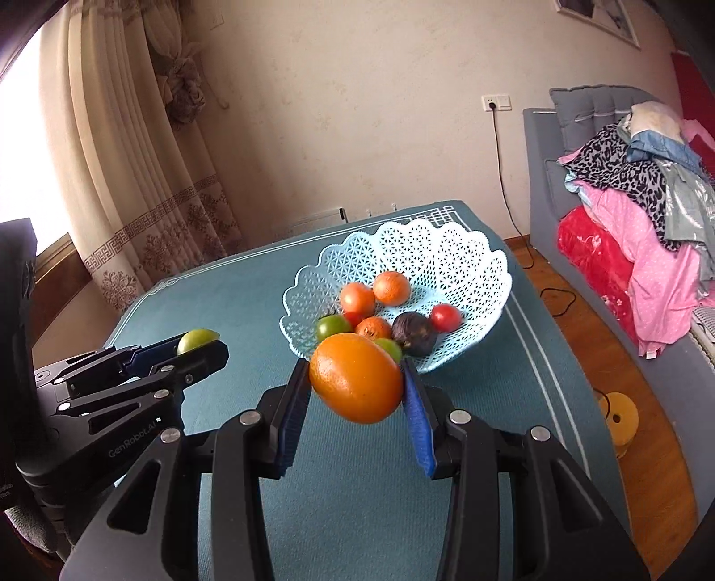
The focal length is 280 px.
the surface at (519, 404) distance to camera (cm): 17.6
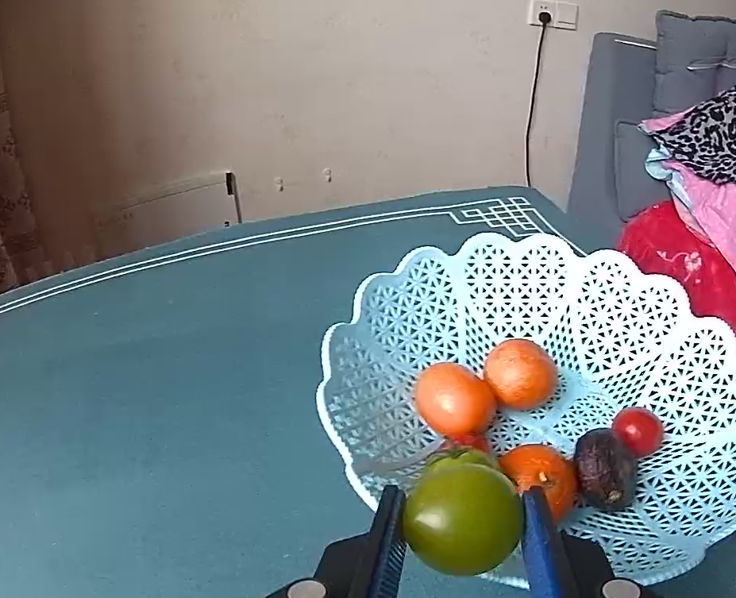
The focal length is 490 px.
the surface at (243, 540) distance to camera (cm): 20.6
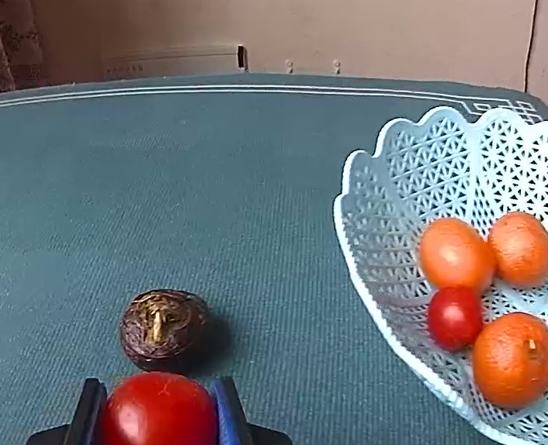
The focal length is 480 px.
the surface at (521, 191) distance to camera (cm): 26.9
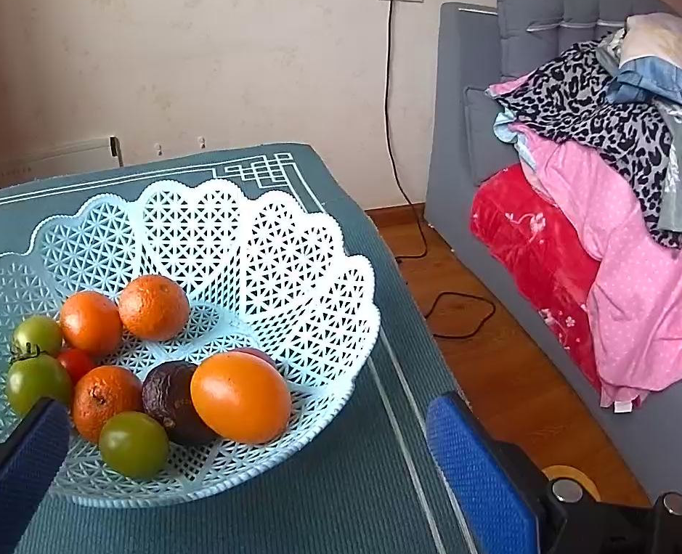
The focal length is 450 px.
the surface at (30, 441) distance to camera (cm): 7.5
